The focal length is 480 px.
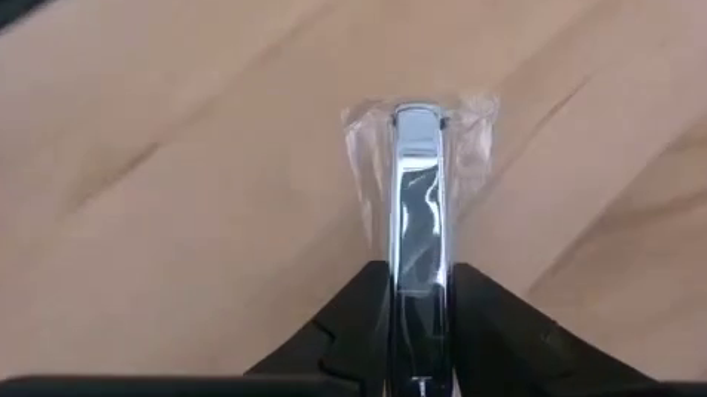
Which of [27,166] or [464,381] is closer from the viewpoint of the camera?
[464,381]

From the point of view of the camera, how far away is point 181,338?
116 mm

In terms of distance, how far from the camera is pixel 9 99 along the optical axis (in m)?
0.131

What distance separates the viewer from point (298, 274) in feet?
0.394

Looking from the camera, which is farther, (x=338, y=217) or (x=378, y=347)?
(x=338, y=217)

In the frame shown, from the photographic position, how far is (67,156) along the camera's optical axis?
0.127 m

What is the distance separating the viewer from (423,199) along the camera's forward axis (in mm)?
102

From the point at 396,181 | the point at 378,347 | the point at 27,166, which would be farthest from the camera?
the point at 27,166

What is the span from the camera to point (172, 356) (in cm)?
11.5

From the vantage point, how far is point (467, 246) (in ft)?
0.401

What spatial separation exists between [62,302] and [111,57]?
2.58 inches

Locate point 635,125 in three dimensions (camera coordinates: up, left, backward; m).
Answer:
(0.021, -0.080, -0.132)

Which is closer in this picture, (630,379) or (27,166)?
(630,379)

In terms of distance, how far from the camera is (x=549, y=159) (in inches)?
5.07

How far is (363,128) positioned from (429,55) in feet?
0.096

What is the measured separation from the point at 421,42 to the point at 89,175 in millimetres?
95

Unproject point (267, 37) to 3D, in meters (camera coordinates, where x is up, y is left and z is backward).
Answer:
(0.045, 0.024, -0.137)

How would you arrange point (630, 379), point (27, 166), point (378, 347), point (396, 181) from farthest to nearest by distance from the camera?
point (27, 166), point (396, 181), point (378, 347), point (630, 379)

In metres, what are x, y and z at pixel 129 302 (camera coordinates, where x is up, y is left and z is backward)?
(-0.025, 0.053, -0.118)

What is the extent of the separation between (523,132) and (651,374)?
6.9 centimetres

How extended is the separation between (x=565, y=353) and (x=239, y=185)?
88 millimetres

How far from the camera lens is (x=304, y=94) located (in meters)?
0.132

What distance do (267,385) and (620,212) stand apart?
0.390 ft
